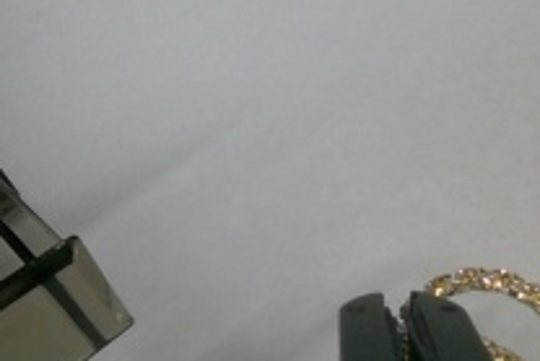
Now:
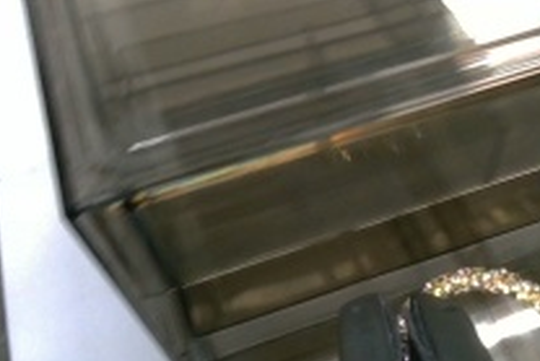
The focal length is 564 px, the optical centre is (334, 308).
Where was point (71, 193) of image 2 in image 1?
moved
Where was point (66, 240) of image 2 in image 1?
out of view
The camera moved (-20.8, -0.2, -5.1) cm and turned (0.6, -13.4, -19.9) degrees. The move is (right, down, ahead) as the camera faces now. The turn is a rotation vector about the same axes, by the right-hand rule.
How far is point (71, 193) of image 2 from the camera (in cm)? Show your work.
Same point in image 1: it moved, so can't triangulate
Depth ≈ 8.8 cm
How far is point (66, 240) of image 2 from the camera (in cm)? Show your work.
Same point in image 1: out of view, so can't triangulate
Depth ≈ 20.8 cm
